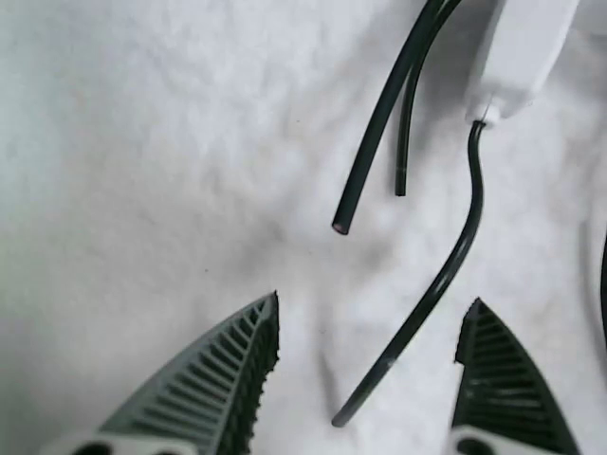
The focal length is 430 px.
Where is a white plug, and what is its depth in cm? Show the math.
Location: (525, 35)
Endpoints: (483, 44), (550, 71)
Span in the image = sqrt((550 - 483)^2 + (71 - 44)^2) = 72 px
Real span: about 1.9 cm
Distance = focal length * real span / span in the image = 430 * 1.9 / 72 = 11.3 cm
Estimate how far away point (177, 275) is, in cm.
16.0
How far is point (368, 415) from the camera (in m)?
0.155
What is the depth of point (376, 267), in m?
0.154
